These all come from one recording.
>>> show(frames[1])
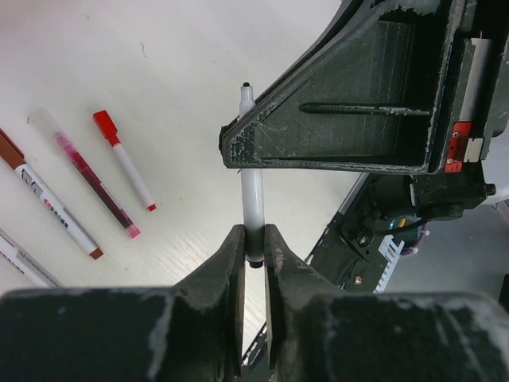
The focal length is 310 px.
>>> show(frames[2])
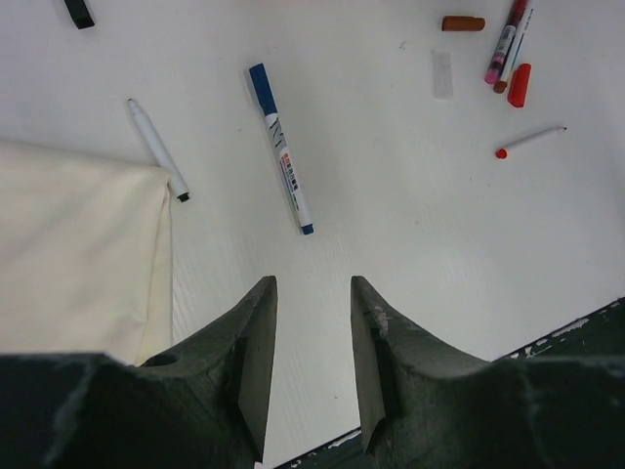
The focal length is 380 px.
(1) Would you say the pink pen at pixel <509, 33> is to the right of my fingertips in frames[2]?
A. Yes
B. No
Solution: A
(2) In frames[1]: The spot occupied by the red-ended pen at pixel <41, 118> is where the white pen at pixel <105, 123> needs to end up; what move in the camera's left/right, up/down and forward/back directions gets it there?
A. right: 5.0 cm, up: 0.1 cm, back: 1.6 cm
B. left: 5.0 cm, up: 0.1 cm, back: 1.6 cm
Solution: B
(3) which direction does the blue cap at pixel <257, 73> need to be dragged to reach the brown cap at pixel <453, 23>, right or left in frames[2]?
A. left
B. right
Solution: B
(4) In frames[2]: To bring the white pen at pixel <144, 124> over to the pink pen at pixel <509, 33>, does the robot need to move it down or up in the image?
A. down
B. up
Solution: B
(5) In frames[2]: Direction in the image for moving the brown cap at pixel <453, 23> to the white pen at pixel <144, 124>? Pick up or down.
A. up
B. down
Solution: B
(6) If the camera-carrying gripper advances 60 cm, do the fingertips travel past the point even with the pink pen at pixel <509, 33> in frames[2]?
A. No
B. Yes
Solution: B
